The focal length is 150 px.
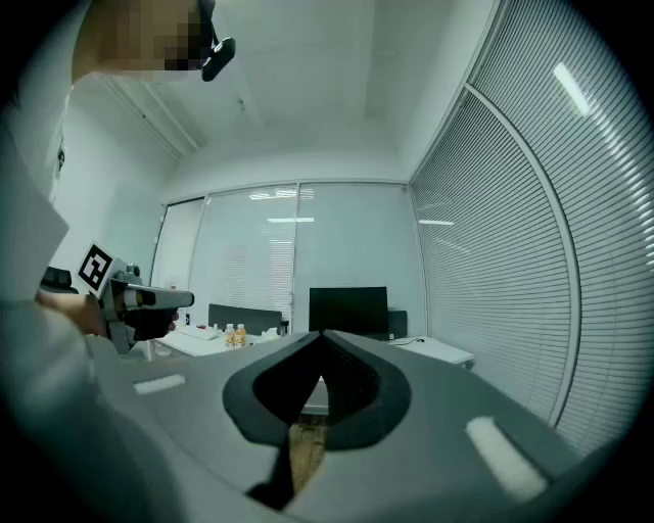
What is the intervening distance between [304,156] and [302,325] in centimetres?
188.5

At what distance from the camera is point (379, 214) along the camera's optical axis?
1.49 metres

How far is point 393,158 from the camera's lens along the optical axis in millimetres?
1619

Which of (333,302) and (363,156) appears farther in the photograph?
(363,156)

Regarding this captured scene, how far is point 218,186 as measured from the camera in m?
1.68

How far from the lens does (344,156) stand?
1.66m

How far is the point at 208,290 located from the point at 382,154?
2.56 m

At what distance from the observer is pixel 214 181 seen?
1707 millimetres

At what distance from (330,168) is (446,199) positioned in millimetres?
1241

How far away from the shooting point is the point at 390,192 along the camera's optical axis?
1.54 m

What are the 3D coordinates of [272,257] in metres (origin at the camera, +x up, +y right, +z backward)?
(0.009, -0.515, -1.448)

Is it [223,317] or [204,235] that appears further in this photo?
[204,235]

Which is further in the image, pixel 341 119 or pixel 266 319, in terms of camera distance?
pixel 341 119

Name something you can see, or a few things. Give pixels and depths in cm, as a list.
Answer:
- monitor (347, 308): 115.8 cm

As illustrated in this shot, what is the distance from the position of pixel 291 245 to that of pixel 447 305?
4.736 feet

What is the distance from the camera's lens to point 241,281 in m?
1.41

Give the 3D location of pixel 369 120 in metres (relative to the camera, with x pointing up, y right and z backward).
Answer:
(2.059, 0.648, -1.785)

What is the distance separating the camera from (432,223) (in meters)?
1.19
